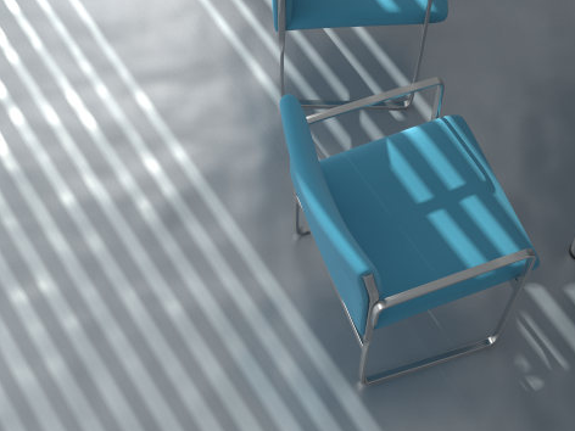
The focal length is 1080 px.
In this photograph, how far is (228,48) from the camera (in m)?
3.45

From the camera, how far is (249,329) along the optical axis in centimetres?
298

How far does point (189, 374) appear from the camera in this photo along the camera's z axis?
9.56 ft

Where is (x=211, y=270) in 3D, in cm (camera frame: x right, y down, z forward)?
(-22, 16, 307)

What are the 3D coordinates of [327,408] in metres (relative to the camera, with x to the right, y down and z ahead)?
(0.11, 0.52, 2.87)

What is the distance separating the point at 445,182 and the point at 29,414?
1.26 metres

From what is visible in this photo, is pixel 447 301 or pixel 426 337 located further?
pixel 426 337

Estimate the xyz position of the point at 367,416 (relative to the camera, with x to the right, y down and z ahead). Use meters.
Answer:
(0.21, 0.54, 2.86)

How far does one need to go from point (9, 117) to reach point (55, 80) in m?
0.19

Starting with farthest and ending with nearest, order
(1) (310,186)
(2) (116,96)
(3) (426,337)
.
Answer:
(2) (116,96)
(3) (426,337)
(1) (310,186)

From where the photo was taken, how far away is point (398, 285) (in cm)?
261

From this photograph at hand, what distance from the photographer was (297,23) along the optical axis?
3.03 m

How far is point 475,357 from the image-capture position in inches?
116

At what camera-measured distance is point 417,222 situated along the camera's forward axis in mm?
2692

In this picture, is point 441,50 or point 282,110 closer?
point 282,110

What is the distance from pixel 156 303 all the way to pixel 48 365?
34cm

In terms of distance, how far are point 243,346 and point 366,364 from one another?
0.38 meters

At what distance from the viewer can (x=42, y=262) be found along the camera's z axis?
121 inches

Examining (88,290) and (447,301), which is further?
(88,290)

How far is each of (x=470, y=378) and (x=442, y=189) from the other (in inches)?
21.5

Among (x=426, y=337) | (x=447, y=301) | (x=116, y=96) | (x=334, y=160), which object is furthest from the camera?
(x=116, y=96)

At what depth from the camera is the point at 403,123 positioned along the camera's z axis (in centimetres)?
331

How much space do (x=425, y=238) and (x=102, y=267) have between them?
0.96m
